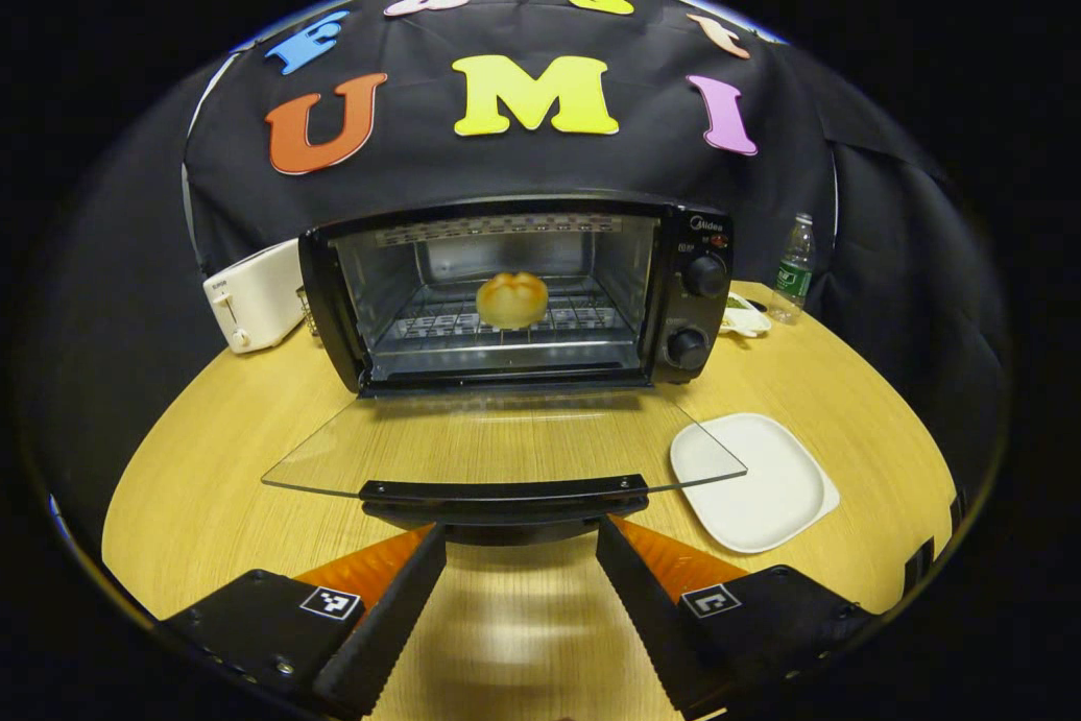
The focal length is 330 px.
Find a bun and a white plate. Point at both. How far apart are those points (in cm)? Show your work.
Bun: pixel (512, 295), depth ≈ 29.8 cm
White plate: pixel (759, 507), depth ≈ 18.0 cm
Difference in the image plane ≈ 26.3 cm
Depth difference = 29.8 − 18.0 = 11.8 cm
Total distance = √(difference in the image plane² + depth difference²) = √(26.3² + 11.8²) = 28.8 cm
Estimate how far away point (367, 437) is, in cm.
26.4
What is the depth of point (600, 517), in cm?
13.9
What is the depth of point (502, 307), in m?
0.30
